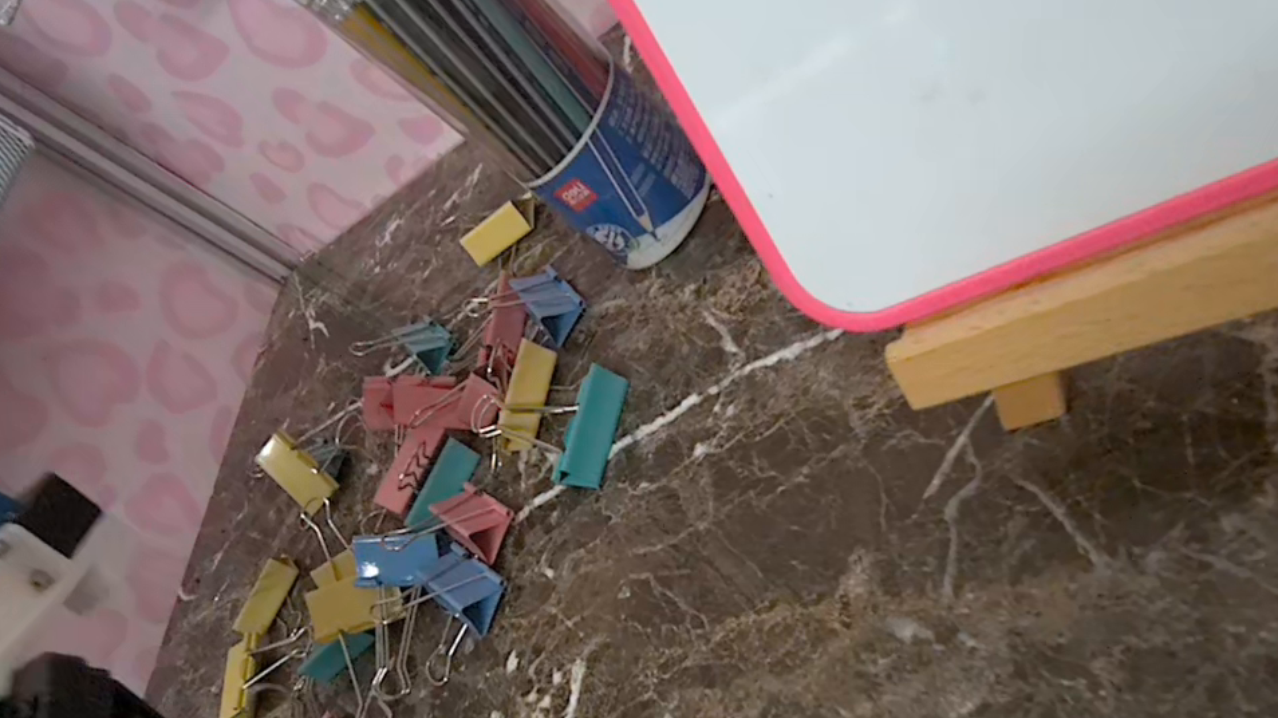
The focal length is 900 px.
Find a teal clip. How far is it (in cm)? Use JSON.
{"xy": [606, 393], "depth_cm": 41.5}
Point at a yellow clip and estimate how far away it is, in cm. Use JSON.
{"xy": [508, 225], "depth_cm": 54.5}
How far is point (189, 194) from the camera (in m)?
0.833
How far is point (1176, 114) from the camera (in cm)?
19.5
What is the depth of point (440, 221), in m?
0.655
